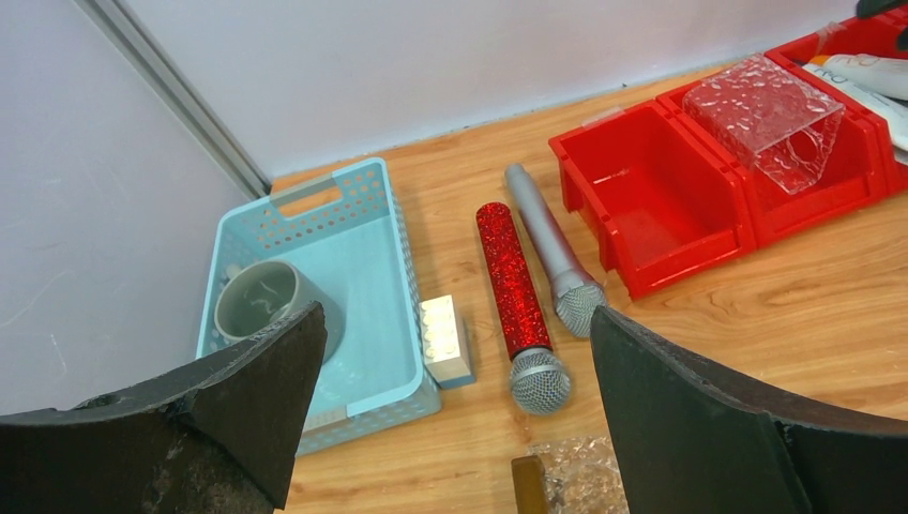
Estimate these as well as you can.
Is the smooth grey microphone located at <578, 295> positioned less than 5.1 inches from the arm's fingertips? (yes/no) no
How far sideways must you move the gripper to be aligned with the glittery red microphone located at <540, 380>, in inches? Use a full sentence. To be in line with the glittery red microphone located at <540, 380>, the fingertips should slide 2.5 inches right.
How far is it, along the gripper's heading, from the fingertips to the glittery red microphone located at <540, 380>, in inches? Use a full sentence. The glittery red microphone located at <540, 380> lies ahead of the gripper tips, along the gripper axis, by 3.0 inches.
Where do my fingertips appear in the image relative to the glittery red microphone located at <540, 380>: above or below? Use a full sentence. In the image, the fingertips are above the glittery red microphone located at <540, 380>.
